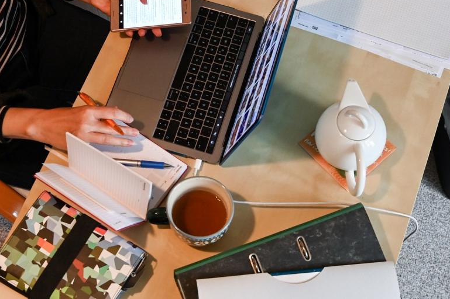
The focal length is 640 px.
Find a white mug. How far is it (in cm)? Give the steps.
Location: (192, 187)
Edge pixels: (150, 221), (232, 197)
Apparent size = sqrt((232 - 150)^2 + (221 - 197)^2) = 85 px
True size: about 14.4 cm
Distance = focal length * true size / apparent size = 640 * 14.4 / 85 = 108.4 cm
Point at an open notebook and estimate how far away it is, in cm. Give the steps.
Location: (102, 185)
Edge pixels: (45, 164), (148, 207)
Apparent size = sqrt((148 - 45)^2 + (207 - 164)^2) = 112 px
True size: about 19.1 cm
Distance = focal length * true size / apparent size = 640 * 19.1 / 112 = 109.1 cm
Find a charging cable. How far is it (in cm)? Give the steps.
Location: (310, 204)
Edge pixels: (194, 174), (417, 225)
Apparent size = sqrt((417 - 194)^2 + (225 - 174)^2) = 229 px
True size: about 41.4 cm
Distance = focal length * true size / apparent size = 640 * 41.4 / 229 = 115.7 cm
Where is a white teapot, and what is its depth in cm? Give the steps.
Location: (351, 136)
Edge pixels: (349, 80), (353, 194)
Apparent size = sqrt((353 - 349)^2 + (194 - 80)^2) = 114 px
True size: about 19.4 cm
Distance = focal length * true size / apparent size = 640 * 19.4 / 114 = 108.9 cm
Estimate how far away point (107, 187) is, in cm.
109.9
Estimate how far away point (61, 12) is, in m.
1.48
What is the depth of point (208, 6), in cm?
125.8
